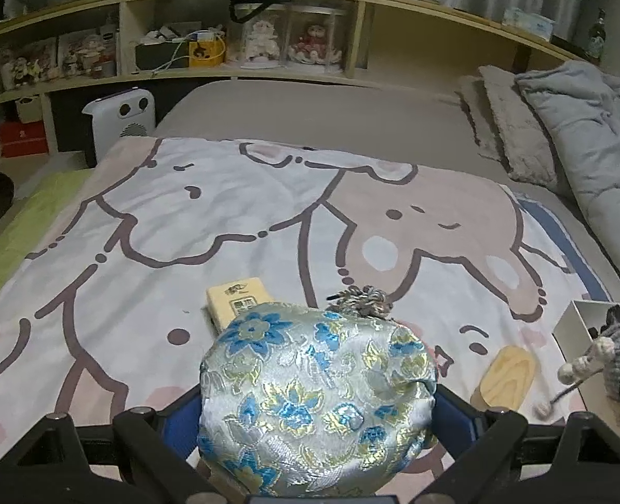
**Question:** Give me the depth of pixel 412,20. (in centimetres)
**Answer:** Depth: 116.1 centimetres.

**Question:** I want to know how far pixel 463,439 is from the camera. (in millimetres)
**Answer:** Close to 100 millimetres.

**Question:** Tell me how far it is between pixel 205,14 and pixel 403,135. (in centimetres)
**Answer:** I get 86.8 centimetres.

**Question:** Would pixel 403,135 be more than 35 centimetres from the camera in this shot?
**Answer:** yes

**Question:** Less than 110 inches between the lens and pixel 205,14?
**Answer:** yes

